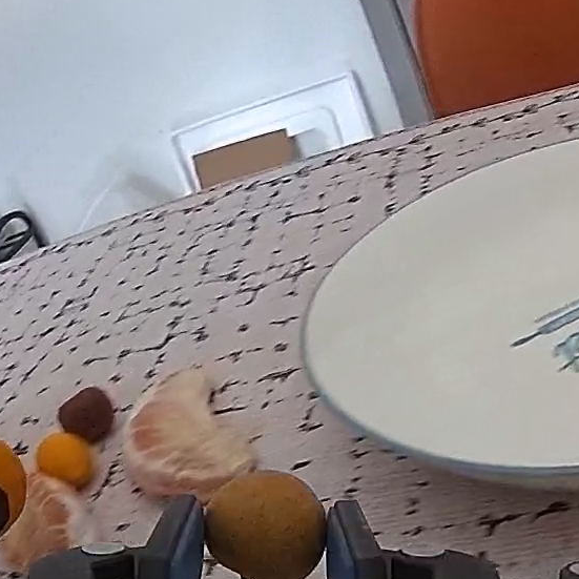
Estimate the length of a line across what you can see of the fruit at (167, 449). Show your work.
True span ≈ 4.2 cm
Endpoints: (127, 474), (219, 418)
Span in pixels = sqrt((219 - 127)^2 + (474 - 418)^2) = 108 px
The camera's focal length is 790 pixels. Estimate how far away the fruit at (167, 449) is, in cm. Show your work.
Distance from the camera = focal length * true span / span in pixels = 790 * 4.2 / 108 = 30.7 cm
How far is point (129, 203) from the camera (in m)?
1.81
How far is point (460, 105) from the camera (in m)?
0.68
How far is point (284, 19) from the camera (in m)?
1.67
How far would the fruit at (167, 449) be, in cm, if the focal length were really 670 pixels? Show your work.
Distance from the camera = focal length * true span / span in pixels = 670 * 4.2 / 108 = 26.1 cm
